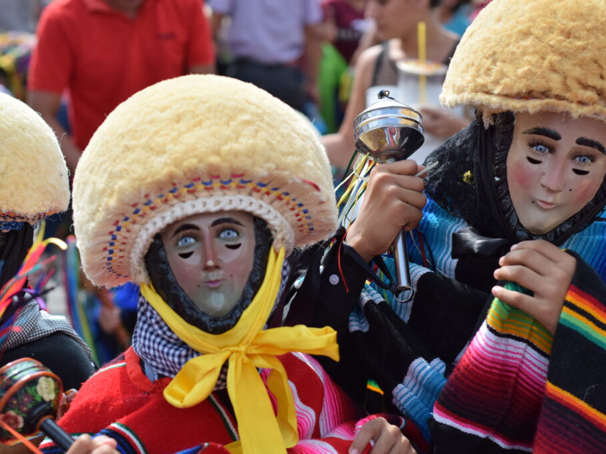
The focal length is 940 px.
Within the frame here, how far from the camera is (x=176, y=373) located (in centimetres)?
235

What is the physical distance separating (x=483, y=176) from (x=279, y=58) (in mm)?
4268

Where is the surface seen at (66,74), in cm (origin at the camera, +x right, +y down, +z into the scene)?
(-122, -79, 481)

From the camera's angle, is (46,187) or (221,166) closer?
(221,166)

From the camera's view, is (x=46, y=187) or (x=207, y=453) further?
(x=46, y=187)

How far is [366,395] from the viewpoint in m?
2.81

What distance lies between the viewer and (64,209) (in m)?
2.80

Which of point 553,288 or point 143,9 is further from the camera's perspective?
point 143,9

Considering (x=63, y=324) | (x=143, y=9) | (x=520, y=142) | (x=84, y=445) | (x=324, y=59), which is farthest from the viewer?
(x=324, y=59)

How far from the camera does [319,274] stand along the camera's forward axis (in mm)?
2724

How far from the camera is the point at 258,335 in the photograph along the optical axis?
2.36 m

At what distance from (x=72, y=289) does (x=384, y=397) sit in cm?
242

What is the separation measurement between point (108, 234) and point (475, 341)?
0.96 metres

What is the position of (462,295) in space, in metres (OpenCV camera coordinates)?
(0.45, 0.19, 2.63)

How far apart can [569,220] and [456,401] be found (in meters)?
0.59

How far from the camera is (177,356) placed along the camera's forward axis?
231 cm

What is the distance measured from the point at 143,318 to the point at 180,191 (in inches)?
15.4

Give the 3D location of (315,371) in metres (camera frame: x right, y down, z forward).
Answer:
(0.03, 0.40, 2.60)

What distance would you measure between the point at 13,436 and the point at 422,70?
271 cm

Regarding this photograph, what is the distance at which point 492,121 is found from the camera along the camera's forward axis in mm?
2653

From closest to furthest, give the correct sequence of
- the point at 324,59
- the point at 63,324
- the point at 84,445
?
the point at 84,445
the point at 63,324
the point at 324,59

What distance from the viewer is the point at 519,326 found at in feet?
7.78

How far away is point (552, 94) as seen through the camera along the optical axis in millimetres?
2381
